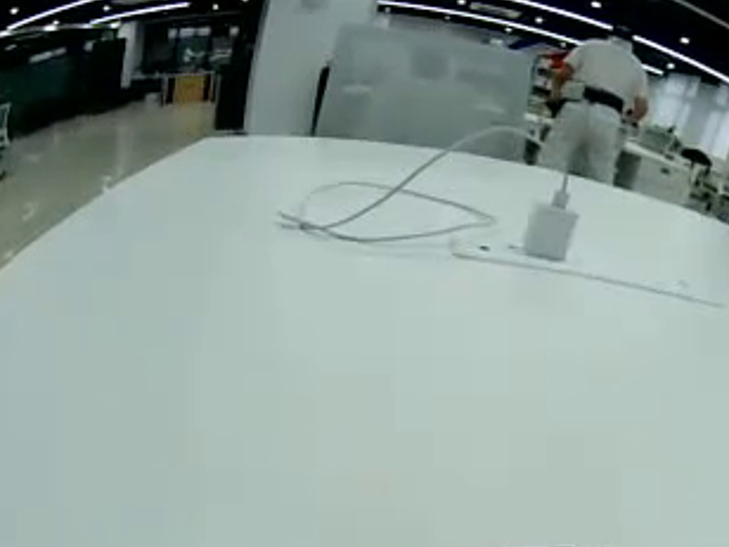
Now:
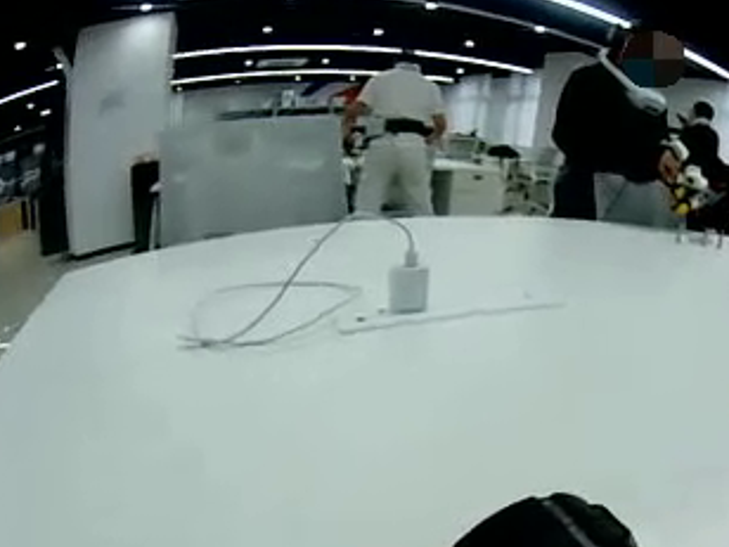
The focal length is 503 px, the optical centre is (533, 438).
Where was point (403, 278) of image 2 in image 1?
[546, 219]
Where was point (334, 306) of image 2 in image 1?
[458, 227]
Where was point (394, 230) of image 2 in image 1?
[553, 174]
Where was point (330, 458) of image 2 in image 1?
[368, 383]
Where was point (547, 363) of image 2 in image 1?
[682, 361]
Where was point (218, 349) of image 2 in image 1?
[316, 235]
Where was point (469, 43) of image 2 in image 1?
[684, 41]
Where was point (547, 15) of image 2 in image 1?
out of view
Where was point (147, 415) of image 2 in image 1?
[201, 278]
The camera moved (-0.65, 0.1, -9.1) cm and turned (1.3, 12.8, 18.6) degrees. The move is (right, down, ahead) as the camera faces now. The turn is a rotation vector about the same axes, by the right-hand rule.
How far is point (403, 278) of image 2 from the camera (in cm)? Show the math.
Match in image 1: (546, 219)
Lens distortion: too large to triangulate
Depth ≈ 50.9 cm
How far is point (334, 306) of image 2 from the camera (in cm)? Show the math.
Match in image 1: (458, 227)
Lens distortion: too large to triangulate
Depth ≈ 53.7 cm
